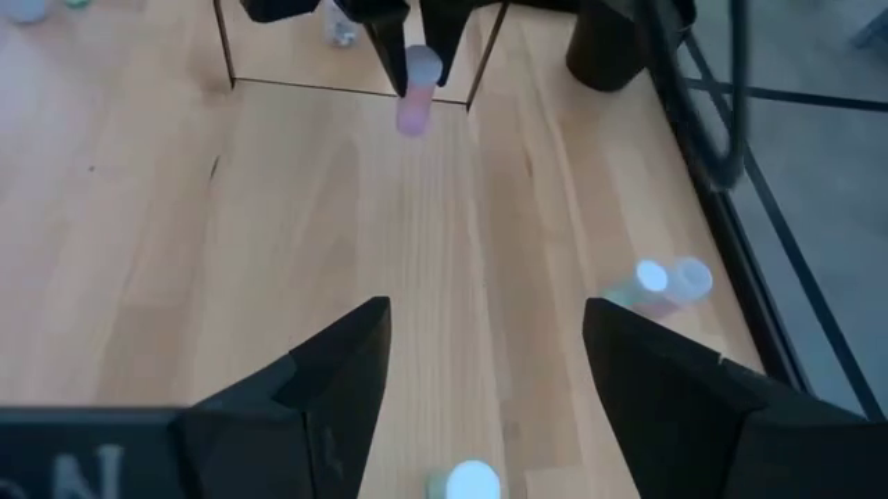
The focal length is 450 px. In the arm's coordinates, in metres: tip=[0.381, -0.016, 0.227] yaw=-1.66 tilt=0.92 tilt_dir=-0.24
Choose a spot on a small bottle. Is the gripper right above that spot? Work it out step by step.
Small bottle: pixel (423, 61)
Where the gripper would land: (400, 437)
Error right in the image: about -0.009 m, after correcting for the viewing angle (in raw pixels, the point is right of the landing spot)
Error up in the image: about 0.202 m
Image right, in the arm's axes = (cos(yaw), sin(yaw)) = (cos(-1.66), sin(-1.66)) = (-0.089, -0.996)
Image up, in the arm's axes = (-sin(yaw), cos(yaw)) = (0.996, -0.089)
Move = error right * image right + error up * image up = -0.009 * (-0.089, -0.996) + 0.202 * (0.996, -0.089) = (0.202, -0.009) m
New position = tip + move = (0.381, -0.016) + (0.202, -0.009) = (0.583, -0.025) m
Distance to move = sqrt(0.202^2 + (-0.009)^2) = 0.202 m
Lined up (within 0.02 m)? 0.202 >= 0.02, so no
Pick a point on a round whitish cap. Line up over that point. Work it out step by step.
Round whitish cap: pixel (652, 276)
Where the gripper would land: (400, 437)
Error right in the image: about 0.188 m
Error up in the image: about 0.119 m
Image right, in the arm's axes = (cos(yaw), sin(yaw)) = (cos(-1.66), sin(-1.66)) = (-0.089, -0.996)
Image up, in the arm's axes = (-sin(yaw), cos(yaw)) = (0.996, -0.089)
Move = error right * image right + error up * image up = 0.188 * (-0.089, -0.996) + 0.119 * (0.996, -0.089) = (0.102, -0.198) m
New position = tip + move = (0.381, -0.016) + (0.102, -0.198) = (0.483, -0.214) m
Distance to move = sqrt(0.102^2 + (-0.198)^2) = 0.223 m
Already lined up (within 0.02 m)? 0.223 >= 0.02, so no
